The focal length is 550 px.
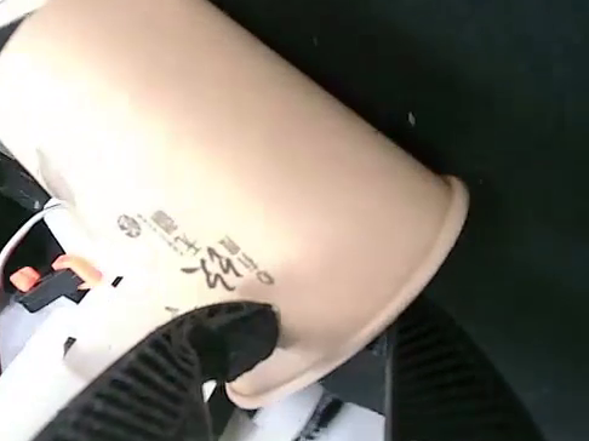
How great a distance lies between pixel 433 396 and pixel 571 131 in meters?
0.056

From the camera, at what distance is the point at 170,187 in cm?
11.5

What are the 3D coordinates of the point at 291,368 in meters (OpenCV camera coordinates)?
(-0.001, 0.033, 0.123)

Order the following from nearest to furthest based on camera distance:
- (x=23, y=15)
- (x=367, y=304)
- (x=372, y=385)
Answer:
(x=367, y=304) → (x=23, y=15) → (x=372, y=385)

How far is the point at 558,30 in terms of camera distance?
0.094 meters

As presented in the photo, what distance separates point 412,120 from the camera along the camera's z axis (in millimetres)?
122

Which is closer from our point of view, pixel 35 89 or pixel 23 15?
pixel 35 89

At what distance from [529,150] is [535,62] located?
0.019 m

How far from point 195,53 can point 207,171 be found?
0.025m

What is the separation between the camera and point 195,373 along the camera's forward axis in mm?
101

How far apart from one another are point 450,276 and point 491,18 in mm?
76

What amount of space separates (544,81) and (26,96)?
104 millimetres

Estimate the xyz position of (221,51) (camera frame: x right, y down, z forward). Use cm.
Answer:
(-1.6, -3.6, 11.6)

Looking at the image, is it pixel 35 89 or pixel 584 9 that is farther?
pixel 35 89

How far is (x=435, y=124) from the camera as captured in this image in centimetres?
11.9

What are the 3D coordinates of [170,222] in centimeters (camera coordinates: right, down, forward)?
(-2.7, 0.0, 11.8)

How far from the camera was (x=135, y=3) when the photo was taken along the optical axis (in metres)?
0.116

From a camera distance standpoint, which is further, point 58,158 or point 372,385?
point 372,385

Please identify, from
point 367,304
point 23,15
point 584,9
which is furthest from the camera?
point 23,15

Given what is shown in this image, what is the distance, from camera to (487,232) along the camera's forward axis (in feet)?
0.439

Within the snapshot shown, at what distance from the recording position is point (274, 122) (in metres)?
0.113

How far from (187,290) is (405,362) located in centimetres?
5.0

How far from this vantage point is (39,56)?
11.4 cm
